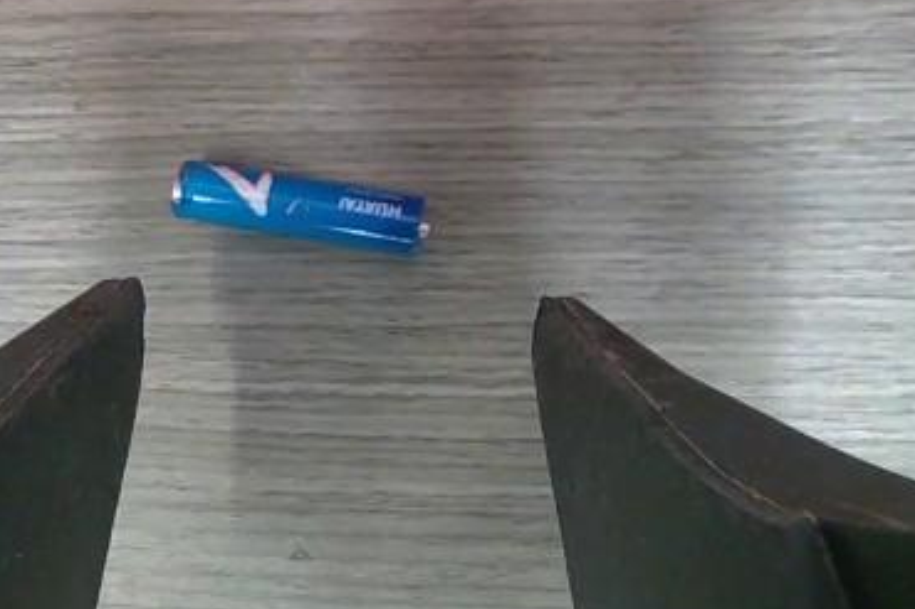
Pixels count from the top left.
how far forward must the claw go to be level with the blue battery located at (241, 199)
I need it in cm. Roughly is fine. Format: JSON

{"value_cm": 2}

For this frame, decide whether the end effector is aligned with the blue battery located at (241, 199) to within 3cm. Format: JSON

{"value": true}

